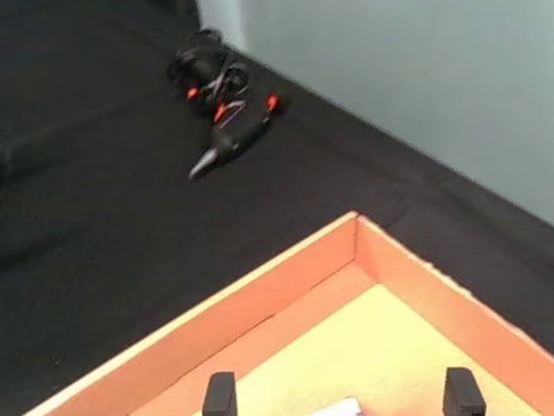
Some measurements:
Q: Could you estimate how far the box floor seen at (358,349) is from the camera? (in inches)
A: 11.2
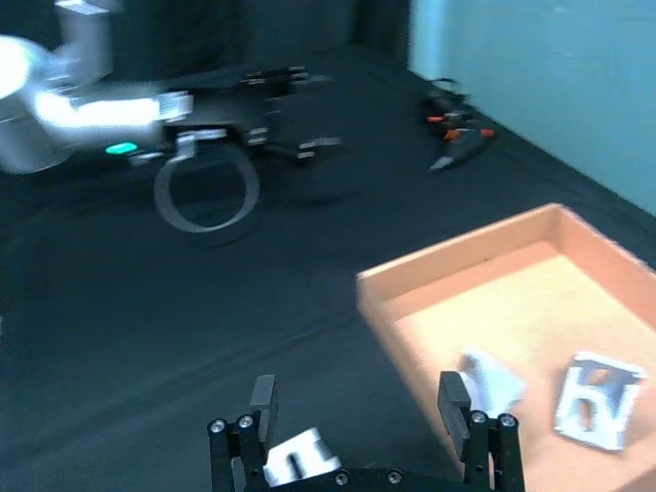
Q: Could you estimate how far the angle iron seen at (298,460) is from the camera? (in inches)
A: 9.6
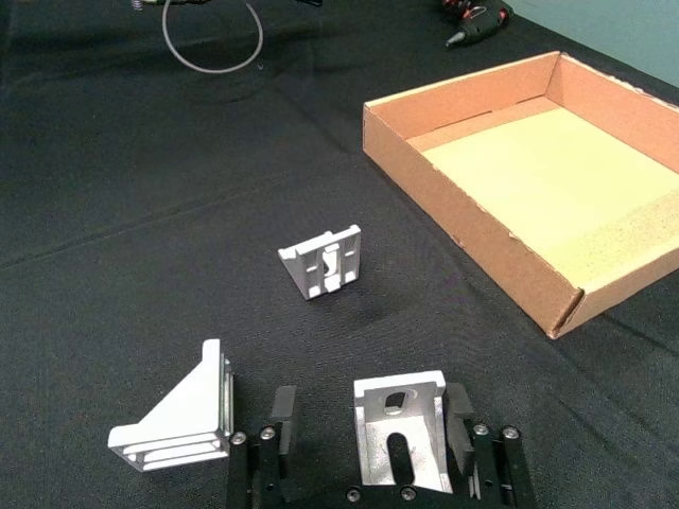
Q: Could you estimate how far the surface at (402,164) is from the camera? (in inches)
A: 11.5
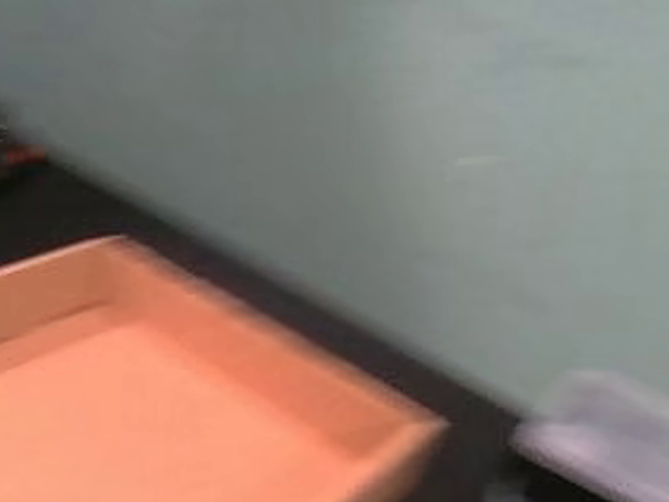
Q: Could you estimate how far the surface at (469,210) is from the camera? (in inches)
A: 32.1
